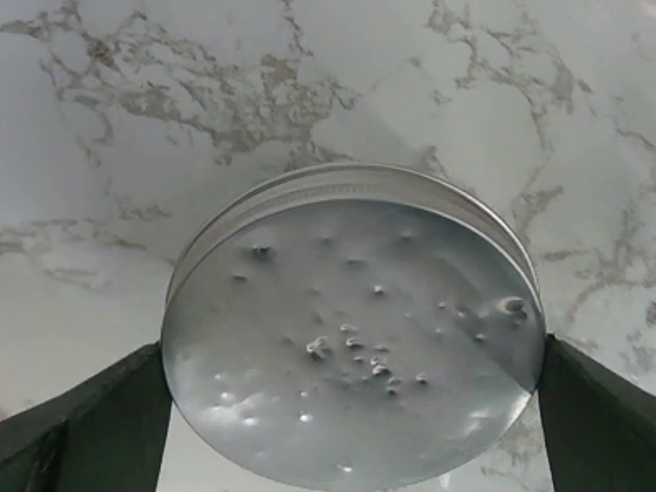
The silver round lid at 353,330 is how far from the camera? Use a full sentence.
From the viewpoint of this photo, the silver round lid at 353,330 is 13.2 cm away.
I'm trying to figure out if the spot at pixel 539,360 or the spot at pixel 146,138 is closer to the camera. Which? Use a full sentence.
Between the spot at pixel 539,360 and the spot at pixel 146,138, the one more in the foreground is the spot at pixel 539,360.
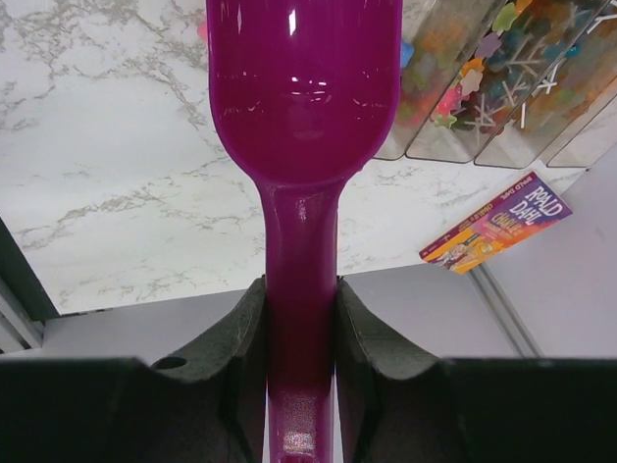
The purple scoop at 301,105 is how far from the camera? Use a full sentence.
From the viewpoint of this photo, the purple scoop at 301,105 is 10.7 cm away.
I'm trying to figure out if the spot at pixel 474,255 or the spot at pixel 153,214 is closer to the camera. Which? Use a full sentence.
Between the spot at pixel 474,255 and the spot at pixel 153,214, the one more in the foreground is the spot at pixel 153,214.
